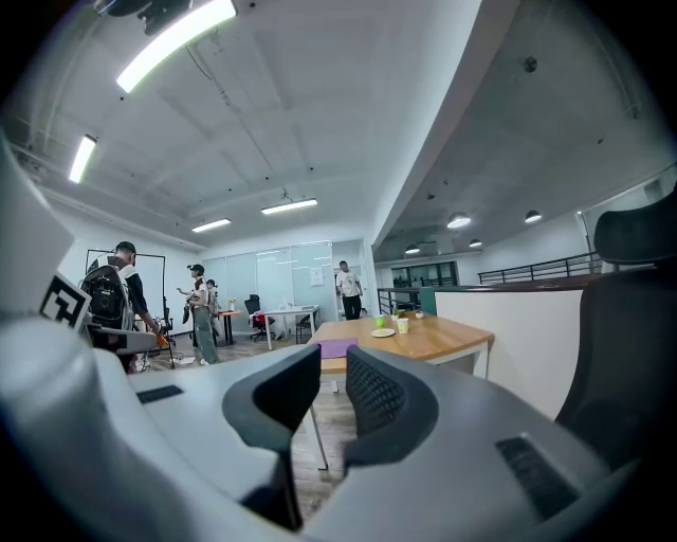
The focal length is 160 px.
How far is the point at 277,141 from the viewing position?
2.399 meters

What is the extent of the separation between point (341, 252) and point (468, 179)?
3.924 metres

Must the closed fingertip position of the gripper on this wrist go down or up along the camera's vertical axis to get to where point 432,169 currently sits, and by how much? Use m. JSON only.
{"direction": "up", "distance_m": 2.071}

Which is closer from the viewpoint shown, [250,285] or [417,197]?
[417,197]

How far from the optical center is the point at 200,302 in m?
1.897

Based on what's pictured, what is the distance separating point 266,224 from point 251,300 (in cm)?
221.9

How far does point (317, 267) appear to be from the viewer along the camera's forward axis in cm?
420.4

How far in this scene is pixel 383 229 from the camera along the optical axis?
10.233 ft

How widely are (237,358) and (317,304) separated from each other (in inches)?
87.72

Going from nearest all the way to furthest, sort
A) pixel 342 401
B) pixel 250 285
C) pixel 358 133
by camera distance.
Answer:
pixel 342 401
pixel 358 133
pixel 250 285

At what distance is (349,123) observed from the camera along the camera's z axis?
2.193 m

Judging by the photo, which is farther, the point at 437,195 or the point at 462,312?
the point at 437,195

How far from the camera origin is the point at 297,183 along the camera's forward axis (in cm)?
356.6

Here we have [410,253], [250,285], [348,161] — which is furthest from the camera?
[410,253]

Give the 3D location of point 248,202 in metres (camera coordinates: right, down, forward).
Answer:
(-2.390, -1.723, 3.827)

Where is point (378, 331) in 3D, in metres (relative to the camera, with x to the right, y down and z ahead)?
(0.283, 0.444, 1.009)

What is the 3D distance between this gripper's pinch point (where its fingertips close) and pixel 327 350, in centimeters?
81.4

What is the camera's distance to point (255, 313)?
3.655m

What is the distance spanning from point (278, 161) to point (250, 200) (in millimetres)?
1441

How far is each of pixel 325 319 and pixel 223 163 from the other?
4.323 metres

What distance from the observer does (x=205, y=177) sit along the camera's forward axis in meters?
2.791

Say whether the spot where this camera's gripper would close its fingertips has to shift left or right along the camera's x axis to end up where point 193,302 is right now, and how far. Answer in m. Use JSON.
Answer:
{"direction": "left", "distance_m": 2.128}

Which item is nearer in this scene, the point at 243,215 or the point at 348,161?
the point at 348,161

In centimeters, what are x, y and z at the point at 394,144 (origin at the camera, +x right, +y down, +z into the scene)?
(71.3, -150.2, 161.6)

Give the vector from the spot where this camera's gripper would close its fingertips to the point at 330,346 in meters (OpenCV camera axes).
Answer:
(-0.026, 0.414, 0.756)

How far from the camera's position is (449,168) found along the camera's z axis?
8.692 ft

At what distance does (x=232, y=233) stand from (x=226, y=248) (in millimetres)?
505
